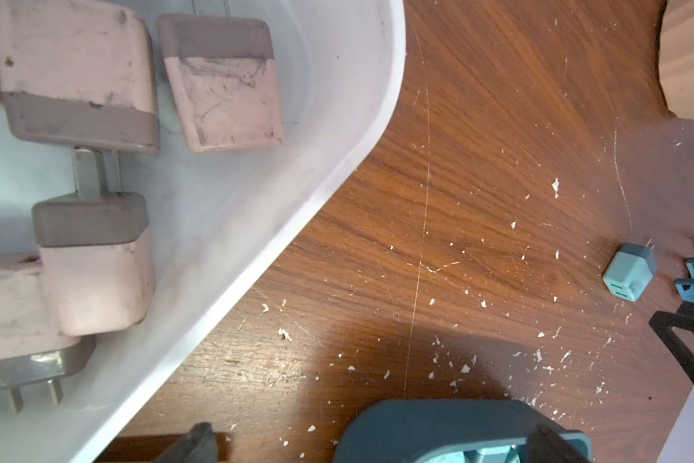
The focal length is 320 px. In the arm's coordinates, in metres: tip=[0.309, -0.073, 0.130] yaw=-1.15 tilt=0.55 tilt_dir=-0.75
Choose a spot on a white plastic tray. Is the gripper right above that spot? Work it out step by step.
White plastic tray: at (356, 148)
Where the gripper would land: (277, 289)
Error right in the picture ≈ 0.019 m
Error up in the picture ≈ 0.074 m
Picture right, in the arm's axes = (cos(yaw), sin(yaw)) = (cos(-1.15), sin(-1.15)) = (0.408, -0.913)
Picture up, in the arm's axes = (-sin(yaw), cos(yaw)) = (0.913, 0.408)
Move = error right · picture right + error up · picture up = 0.019 · (0.408, -0.913) + 0.074 · (0.913, 0.408) = (0.075, 0.013) m
Goal = tip + move = (0.309, -0.073) + (0.075, 0.013) = (0.384, -0.060) m
Length of the move = √(0.075² + 0.013²) = 0.076 m
Lined up (within 0.02 m)? 0.076 ≥ 0.02, so no
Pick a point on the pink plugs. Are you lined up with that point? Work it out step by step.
Pink plugs: at (71, 61)
Where the gripper would land: (277, 289)
Error right in the picture ≈ -0.067 m
Error up in the picture ≈ 0.101 m
Picture right, in the arm's axes = (cos(yaw), sin(yaw)) = (cos(-1.15), sin(-1.15)) = (0.408, -0.913)
Picture up, in the arm's axes = (-sin(yaw), cos(yaw)) = (0.913, 0.408)
Move = error right · picture right + error up · picture up = -0.067 · (0.408, -0.913) + 0.101 · (0.913, 0.408) = (0.065, 0.102) m
Goal = tip + move = (0.309, -0.073) + (0.065, 0.102) = (0.374, 0.029) m
Length of the move = √(0.065² + 0.102²) = 0.121 m
Lined up (within 0.02 m)? 0.121 ≥ 0.02, so no
